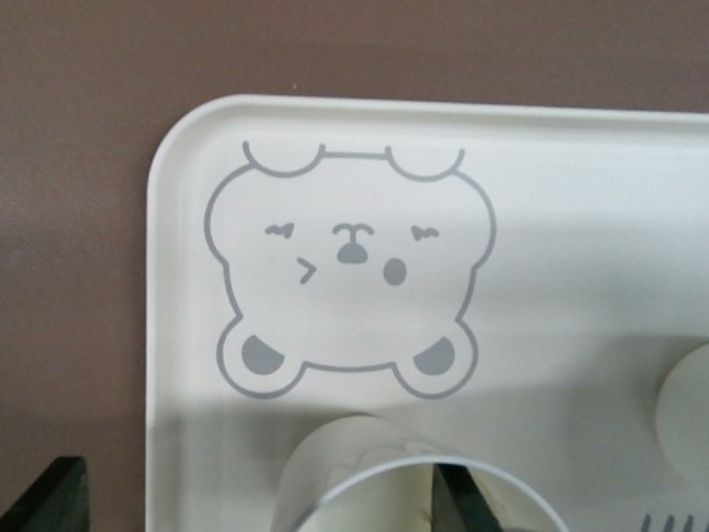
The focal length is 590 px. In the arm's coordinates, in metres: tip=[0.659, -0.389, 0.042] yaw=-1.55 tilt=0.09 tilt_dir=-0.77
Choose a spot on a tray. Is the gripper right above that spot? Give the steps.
Tray: at (489, 278)
Spot straight below the gripper: (259, 441)
Offset right in the picture ≈ 0.083 m
Offset up in the picture ≈ 0.056 m
Picture right, in the arm's axes = (cos(yaw), sin(yaw)) = (cos(-1.55), sin(-1.55)) = (0.021, -1.000)
Picture up, in the arm's axes = (-sin(yaw), cos(yaw)) = (1.000, 0.021)
Move = offset right × picture right + offset up × picture up = 0.083 × (0.021, -1.000) + 0.056 × (1.000, 0.021) = (0.058, -0.082) m
New position = tip + move = (0.659, -0.389) + (0.058, -0.082) = (0.717, -0.471) m
Distance to move = √(0.058² + (-0.082)²) = 0.100 m
Lined up (within 0.02 m)? 0.100 ≥ 0.02, so no
